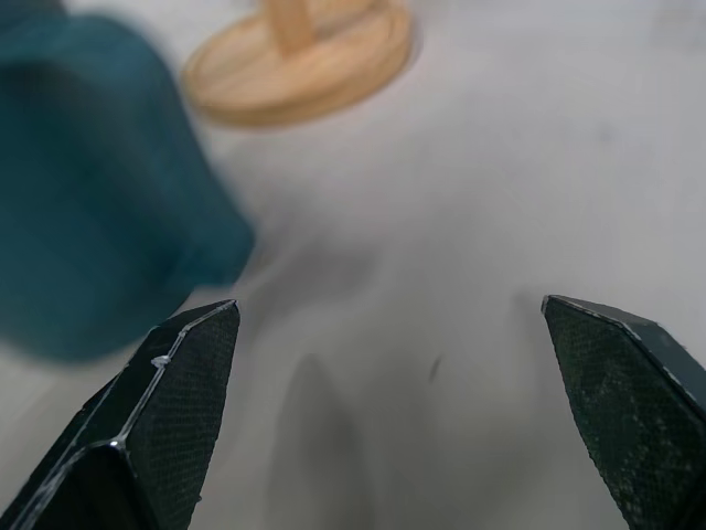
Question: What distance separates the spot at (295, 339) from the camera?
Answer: Approximately 0.120 m

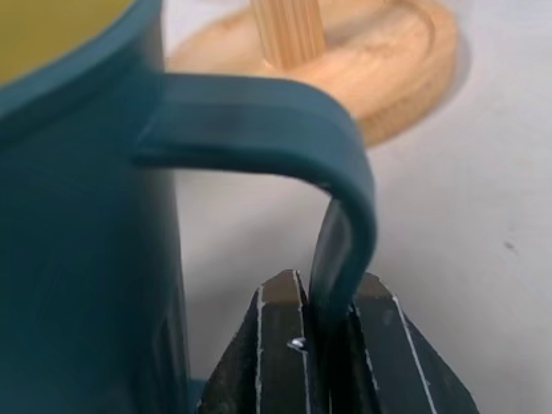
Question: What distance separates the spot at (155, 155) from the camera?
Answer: Approximately 0.060 m

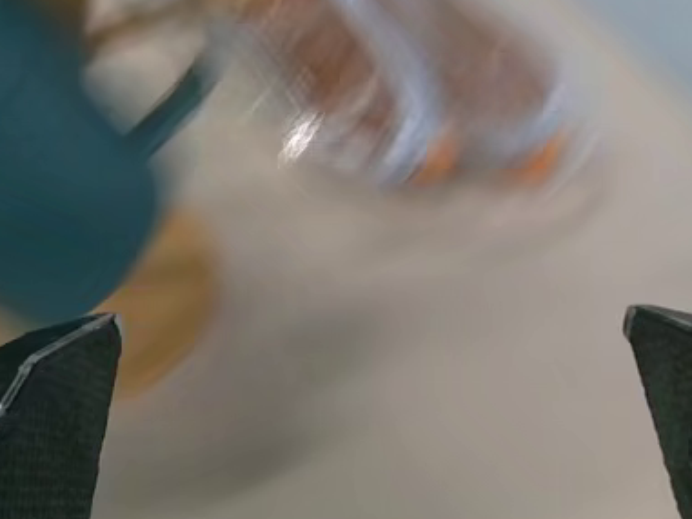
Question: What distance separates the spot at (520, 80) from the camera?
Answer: Approximately 0.407 m

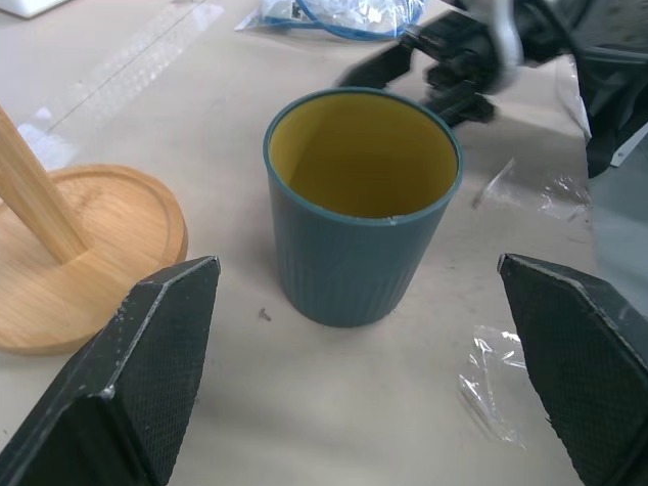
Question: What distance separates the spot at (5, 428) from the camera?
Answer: Approximately 0.177 m

